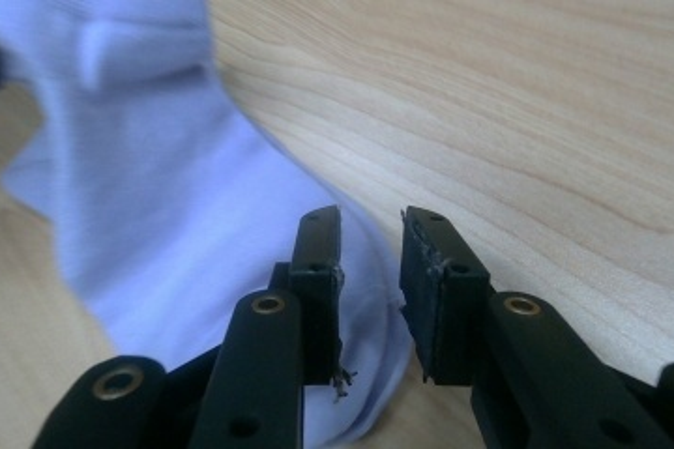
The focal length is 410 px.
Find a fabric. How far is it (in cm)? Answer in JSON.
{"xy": [173, 195], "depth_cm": 14.0}
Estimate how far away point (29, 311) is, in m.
0.149
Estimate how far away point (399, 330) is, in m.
0.100
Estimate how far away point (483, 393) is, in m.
0.071
